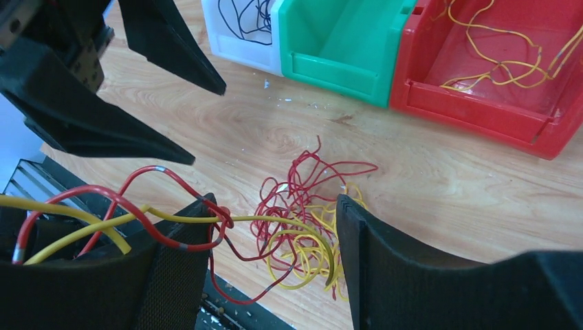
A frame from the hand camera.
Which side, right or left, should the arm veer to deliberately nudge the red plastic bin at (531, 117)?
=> Right.
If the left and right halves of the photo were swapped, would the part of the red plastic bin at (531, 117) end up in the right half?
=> No.
